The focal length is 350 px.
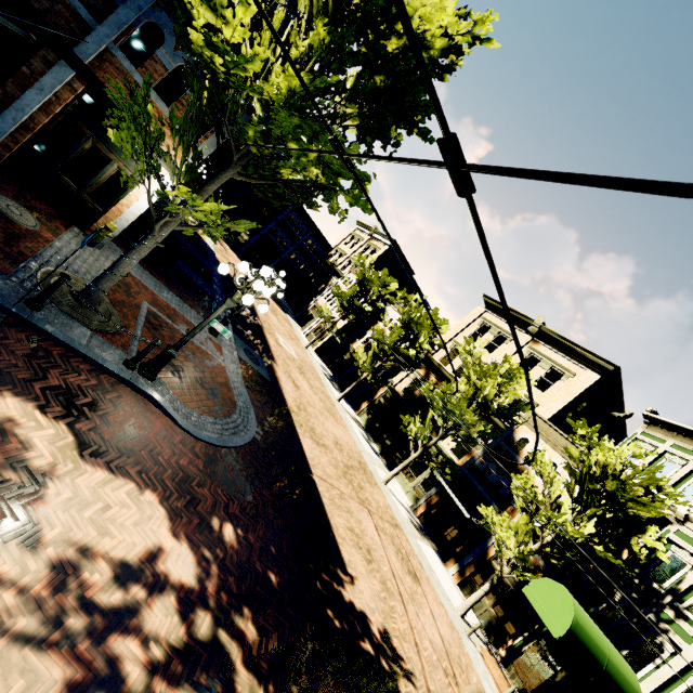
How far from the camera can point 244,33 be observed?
4.99 meters

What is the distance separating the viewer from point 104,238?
1019 centimetres

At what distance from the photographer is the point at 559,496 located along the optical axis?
1552 centimetres

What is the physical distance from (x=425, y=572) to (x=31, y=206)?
63.0 ft

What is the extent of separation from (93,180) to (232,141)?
5.54 meters

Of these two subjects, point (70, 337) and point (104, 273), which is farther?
point (104, 273)

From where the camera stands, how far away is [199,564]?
568 centimetres

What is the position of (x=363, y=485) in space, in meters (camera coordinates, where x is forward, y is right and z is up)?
(16.92, 0.82, -6.80)

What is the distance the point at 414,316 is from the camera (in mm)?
25719

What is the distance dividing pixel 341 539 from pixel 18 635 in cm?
868

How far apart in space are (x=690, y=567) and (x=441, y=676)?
36.9 ft

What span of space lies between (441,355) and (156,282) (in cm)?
2224

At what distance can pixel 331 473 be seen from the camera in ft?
46.9

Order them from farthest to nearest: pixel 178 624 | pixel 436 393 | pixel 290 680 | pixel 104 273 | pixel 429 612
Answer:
pixel 436 393, pixel 429 612, pixel 104 273, pixel 290 680, pixel 178 624

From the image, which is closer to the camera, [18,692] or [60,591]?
[18,692]

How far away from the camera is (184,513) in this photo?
20.2 ft

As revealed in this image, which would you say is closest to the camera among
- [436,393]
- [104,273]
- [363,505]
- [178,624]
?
[178,624]

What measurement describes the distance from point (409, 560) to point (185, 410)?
12097mm

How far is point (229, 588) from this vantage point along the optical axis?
584 centimetres

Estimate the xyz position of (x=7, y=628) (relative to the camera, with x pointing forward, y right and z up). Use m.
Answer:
(3.30, -3.24, -2.69)

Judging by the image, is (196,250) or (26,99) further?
(196,250)

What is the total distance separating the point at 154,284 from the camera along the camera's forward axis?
12031 millimetres

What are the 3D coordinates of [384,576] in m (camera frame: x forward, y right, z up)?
(11.61, 1.29, -7.71)
